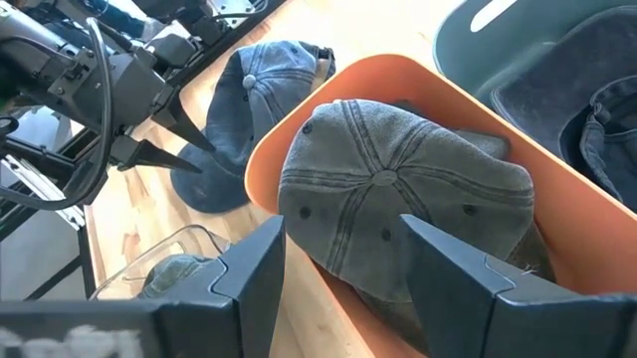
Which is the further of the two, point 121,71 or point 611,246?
point 121,71

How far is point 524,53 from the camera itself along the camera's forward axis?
0.344m

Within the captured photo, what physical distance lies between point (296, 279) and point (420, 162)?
0.742 ft

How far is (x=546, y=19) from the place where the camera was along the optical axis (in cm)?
31.8

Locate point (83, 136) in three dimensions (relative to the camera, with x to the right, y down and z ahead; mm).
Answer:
(-443, -82, 604)

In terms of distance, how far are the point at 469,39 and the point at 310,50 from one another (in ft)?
0.644

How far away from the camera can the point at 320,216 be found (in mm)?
224

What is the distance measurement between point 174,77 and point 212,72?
6.6 centimetres

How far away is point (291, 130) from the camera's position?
300 mm

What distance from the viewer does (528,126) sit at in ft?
1.042

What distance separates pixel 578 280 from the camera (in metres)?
0.251

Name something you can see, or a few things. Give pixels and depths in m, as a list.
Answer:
- grey cap (399, 189): 0.210 m

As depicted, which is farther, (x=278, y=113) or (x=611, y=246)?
(x=278, y=113)

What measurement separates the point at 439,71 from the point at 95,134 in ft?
2.082

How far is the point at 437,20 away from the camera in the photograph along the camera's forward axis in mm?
413

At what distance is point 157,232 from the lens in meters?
0.477

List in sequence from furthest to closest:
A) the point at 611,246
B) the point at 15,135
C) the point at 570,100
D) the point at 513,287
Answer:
the point at 15,135
the point at 570,100
the point at 611,246
the point at 513,287

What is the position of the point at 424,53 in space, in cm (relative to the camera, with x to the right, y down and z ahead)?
(13.4, -15.9, 40.3)
